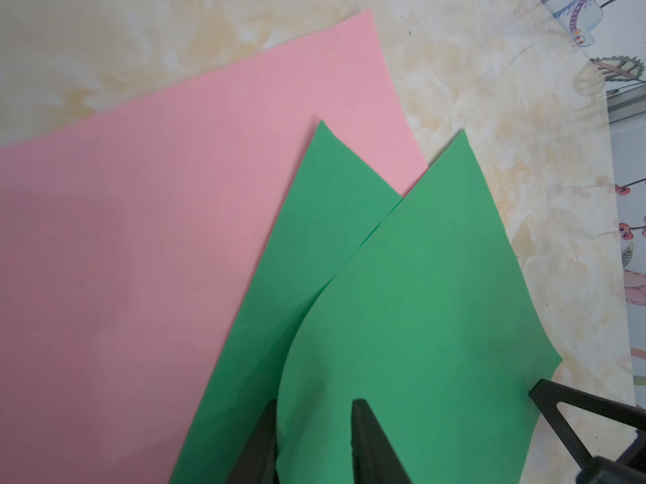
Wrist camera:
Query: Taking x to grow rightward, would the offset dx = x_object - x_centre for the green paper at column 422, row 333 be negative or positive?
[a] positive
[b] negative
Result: [a]
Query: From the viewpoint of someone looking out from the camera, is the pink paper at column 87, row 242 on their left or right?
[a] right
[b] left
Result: [b]
